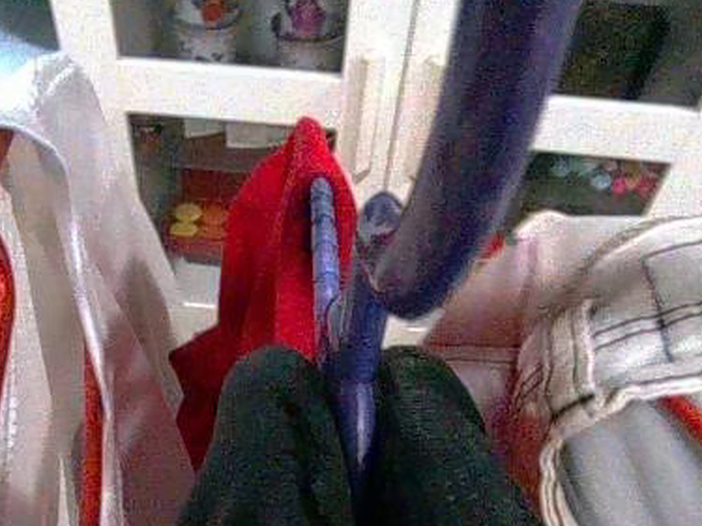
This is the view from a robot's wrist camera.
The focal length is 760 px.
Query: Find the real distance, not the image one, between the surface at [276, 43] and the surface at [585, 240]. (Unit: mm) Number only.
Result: 739
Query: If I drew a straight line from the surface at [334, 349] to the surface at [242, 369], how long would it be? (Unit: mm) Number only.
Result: 10
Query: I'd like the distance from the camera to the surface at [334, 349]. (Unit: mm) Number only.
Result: 80
